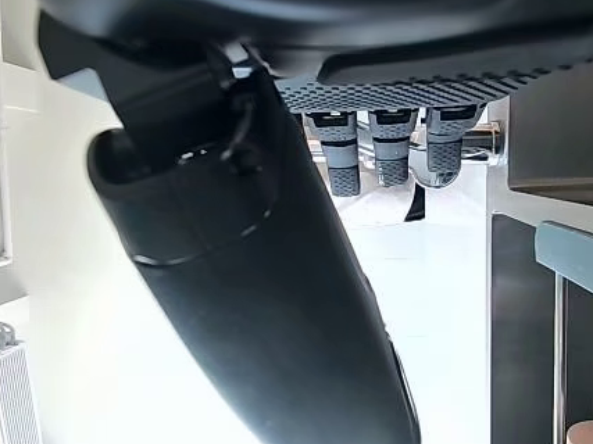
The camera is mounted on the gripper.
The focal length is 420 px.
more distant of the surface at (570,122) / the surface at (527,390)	the surface at (527,390)
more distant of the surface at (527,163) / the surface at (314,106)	the surface at (527,163)
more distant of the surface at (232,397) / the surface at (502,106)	the surface at (502,106)
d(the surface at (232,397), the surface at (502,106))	37 centimetres
